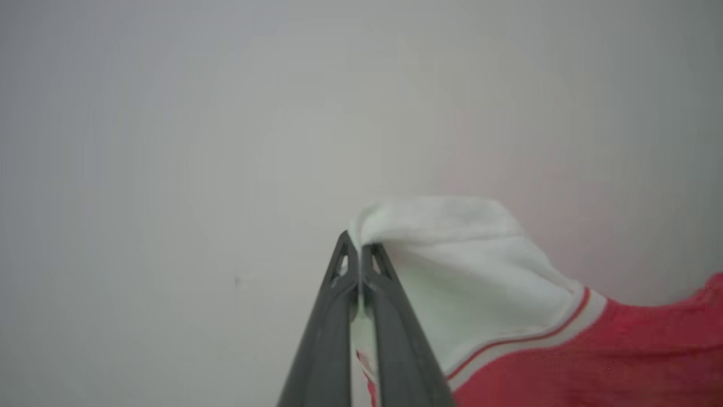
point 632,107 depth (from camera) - 228 mm.
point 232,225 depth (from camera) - 232 mm.
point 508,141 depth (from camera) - 228 mm.
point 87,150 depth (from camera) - 266 mm.
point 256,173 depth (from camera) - 228 mm.
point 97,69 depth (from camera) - 261 mm.
